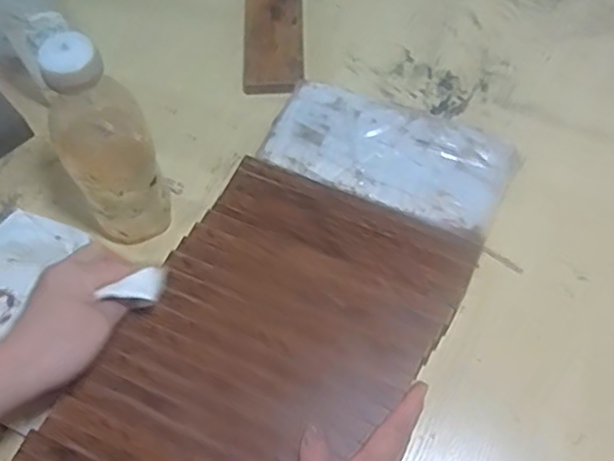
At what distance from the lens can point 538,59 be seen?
67.7 centimetres

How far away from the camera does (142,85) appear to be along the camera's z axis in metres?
0.664

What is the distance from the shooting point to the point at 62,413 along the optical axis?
453mm

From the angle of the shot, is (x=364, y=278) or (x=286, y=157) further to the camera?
(x=286, y=157)

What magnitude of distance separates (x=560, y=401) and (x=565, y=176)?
213 millimetres

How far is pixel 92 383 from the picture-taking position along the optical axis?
0.463 m

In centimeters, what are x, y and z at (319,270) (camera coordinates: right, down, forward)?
(1.0, 3.2, 49.7)

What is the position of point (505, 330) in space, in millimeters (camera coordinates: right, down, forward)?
(168, 85, 540)

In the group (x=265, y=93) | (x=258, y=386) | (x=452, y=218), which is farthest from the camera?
(x=265, y=93)

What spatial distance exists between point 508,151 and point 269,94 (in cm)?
24.6

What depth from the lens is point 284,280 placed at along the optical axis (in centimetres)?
49.5

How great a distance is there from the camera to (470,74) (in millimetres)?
675

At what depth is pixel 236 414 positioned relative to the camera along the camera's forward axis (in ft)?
1.487

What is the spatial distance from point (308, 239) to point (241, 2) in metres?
0.356

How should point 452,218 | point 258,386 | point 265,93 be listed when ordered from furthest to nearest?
point 265,93
point 452,218
point 258,386

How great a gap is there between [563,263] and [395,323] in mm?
186

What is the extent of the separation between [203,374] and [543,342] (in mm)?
285

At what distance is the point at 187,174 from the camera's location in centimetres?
62.7

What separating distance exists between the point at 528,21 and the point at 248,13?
301mm

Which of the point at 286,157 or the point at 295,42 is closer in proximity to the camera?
the point at 286,157

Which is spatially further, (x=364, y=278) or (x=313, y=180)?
(x=313, y=180)

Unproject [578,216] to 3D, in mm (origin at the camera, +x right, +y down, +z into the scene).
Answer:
(245, -12, 585)

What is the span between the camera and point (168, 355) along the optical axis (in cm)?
47.5
